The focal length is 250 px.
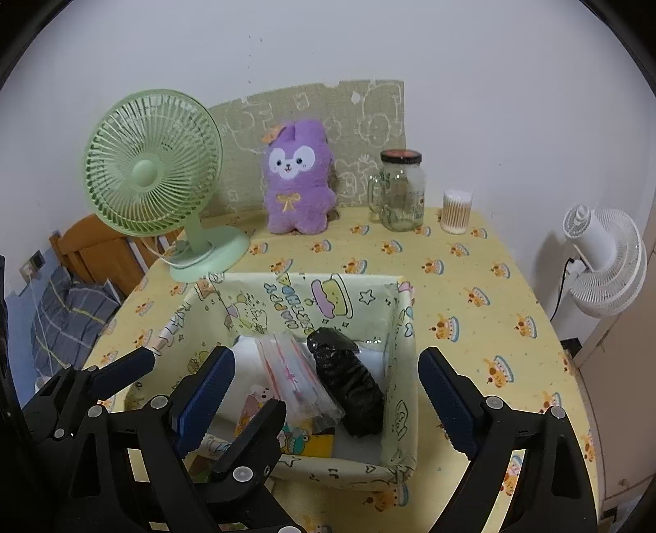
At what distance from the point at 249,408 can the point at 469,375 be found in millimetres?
211

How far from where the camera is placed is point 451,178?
47.0cm

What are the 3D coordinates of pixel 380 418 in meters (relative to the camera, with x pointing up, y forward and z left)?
(-0.110, 0.178, -0.043)

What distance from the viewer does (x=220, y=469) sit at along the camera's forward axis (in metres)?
0.06

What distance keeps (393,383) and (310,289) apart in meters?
0.10

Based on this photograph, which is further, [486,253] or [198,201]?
[486,253]

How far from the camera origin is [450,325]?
0.880 ft

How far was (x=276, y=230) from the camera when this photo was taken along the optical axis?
476 millimetres

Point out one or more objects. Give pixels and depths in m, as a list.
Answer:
- jar (404, 193): 0.395 m

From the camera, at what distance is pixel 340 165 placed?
0.49 metres

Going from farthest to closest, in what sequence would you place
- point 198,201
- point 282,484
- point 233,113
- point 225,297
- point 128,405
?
point 233,113, point 198,201, point 225,297, point 282,484, point 128,405

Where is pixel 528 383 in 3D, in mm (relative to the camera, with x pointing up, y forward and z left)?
(-110, 188, -215)

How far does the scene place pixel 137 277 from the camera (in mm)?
733

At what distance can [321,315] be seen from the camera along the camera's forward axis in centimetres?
23.0

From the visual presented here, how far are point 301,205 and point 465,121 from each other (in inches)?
15.15

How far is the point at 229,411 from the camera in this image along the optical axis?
0.19 m

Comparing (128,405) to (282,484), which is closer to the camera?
(128,405)

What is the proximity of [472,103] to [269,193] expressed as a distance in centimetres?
45.9
